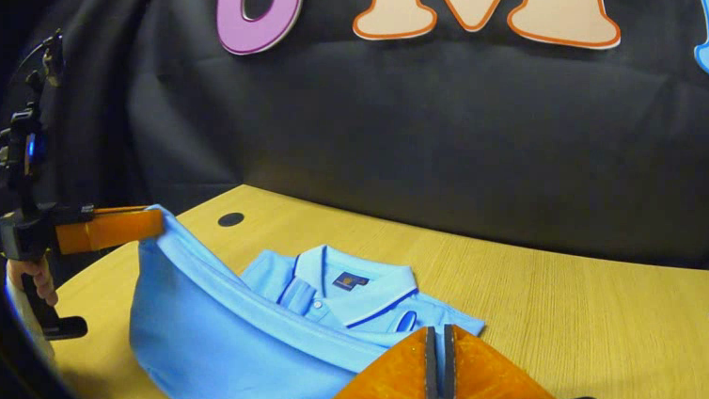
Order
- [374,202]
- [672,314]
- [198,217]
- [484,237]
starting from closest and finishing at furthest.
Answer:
1. [672,314]
2. [484,237]
3. [374,202]
4. [198,217]

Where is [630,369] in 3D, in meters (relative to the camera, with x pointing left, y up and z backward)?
(-0.265, -0.213, -0.162)

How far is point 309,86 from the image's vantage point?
45.5 centimetres

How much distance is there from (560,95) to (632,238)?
0.933 ft

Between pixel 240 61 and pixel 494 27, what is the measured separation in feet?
1.43

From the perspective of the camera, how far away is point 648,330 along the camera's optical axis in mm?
194

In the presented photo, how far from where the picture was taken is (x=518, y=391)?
0.219ft

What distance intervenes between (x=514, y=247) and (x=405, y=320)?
0.23 metres

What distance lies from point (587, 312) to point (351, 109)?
463mm

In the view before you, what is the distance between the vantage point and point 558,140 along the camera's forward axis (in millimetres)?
323

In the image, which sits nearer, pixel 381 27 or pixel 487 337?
pixel 487 337

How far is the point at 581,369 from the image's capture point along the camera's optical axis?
192 millimetres

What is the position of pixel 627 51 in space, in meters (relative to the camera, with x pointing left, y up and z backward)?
(-0.329, 0.225, -0.217)

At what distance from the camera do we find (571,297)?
0.29 m

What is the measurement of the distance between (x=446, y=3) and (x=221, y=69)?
1.401 ft

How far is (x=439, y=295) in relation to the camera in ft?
1.14

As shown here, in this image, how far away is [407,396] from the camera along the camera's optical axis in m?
0.08

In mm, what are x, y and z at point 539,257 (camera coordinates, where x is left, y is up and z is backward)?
(-269, -102, -379)

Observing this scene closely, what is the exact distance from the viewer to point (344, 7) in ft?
1.19

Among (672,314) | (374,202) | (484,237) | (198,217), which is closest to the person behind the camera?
(672,314)

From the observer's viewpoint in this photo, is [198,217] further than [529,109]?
Yes

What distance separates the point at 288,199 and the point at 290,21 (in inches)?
15.65

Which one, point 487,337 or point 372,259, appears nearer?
point 487,337
